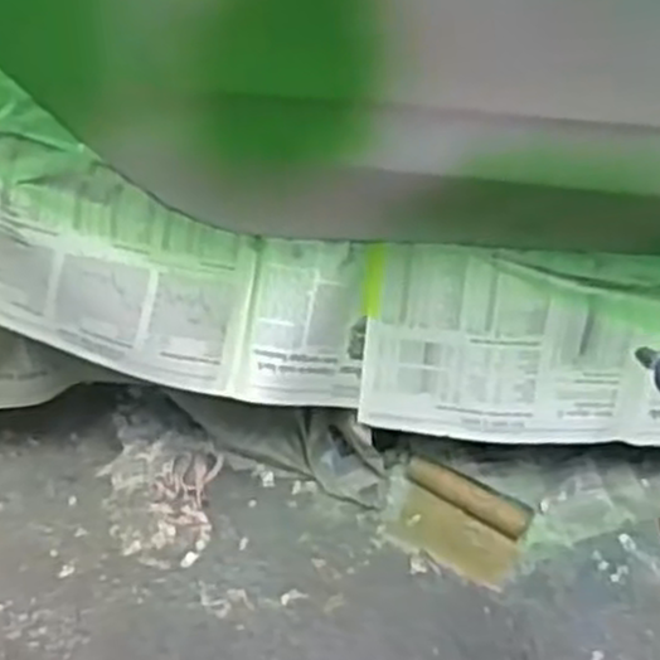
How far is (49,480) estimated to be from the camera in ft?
3.519

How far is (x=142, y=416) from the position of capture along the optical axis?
1137 millimetres

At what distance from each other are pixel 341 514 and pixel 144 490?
218 mm

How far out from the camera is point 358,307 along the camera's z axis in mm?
970

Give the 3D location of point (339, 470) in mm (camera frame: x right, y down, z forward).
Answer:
(10, 154, 1074)

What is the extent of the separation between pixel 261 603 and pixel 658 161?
55.7 cm

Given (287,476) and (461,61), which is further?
(287,476)

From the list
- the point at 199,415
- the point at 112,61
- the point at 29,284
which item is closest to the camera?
the point at 112,61

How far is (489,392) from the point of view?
98.2 centimetres

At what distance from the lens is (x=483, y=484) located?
1065mm

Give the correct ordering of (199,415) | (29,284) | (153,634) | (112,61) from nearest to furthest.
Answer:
(112,61)
(29,284)
(153,634)
(199,415)

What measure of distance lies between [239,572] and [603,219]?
1.636 feet

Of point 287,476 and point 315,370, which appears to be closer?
point 315,370

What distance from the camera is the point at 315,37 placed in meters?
0.750

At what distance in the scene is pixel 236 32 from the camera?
29.31 inches

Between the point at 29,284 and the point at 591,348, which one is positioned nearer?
the point at 29,284

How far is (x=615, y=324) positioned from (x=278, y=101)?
406 mm

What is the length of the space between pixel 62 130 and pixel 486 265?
15.96 inches

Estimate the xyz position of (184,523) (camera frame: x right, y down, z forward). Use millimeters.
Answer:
(-156, 207, 1041)

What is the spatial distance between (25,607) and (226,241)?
42.6 cm

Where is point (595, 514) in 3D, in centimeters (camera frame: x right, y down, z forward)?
(28.5, 19.9, 106.5)

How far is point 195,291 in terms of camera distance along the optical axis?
2.983ft

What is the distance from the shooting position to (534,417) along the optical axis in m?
0.990
